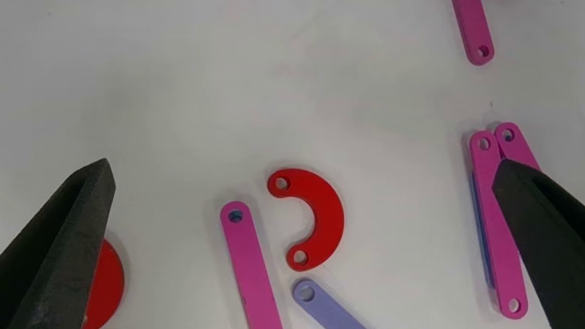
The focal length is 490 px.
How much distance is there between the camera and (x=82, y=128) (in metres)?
0.318

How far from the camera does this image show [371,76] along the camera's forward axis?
0.357 meters

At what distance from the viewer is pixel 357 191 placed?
13.38 inches

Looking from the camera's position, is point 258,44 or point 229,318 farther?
point 258,44

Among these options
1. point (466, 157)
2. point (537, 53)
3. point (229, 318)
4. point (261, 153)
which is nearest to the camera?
point (229, 318)

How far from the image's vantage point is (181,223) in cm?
31.7

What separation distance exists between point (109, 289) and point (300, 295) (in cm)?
12.2

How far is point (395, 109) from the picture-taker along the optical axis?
355mm

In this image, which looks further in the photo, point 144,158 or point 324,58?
point 324,58

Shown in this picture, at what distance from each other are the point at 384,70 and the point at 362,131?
49 millimetres

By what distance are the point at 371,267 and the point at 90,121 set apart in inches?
8.30

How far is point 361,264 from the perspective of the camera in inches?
13.04

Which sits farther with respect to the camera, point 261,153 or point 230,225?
point 261,153

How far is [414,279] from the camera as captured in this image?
335mm

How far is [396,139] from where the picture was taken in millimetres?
351

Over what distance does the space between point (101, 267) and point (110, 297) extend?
0.063 feet

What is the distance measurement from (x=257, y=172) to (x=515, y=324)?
0.683 ft

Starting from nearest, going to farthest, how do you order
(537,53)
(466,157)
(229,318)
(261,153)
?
(229,318)
(261,153)
(466,157)
(537,53)

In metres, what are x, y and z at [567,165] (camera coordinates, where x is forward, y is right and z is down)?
(0.369, 0.201, 0.001)

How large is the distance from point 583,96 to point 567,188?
72 millimetres

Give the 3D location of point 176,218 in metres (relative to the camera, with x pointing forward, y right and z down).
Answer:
(0.317, -0.076, 0.036)

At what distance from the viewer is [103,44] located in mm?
331

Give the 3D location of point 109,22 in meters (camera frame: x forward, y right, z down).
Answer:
(0.335, -0.125, -0.097)
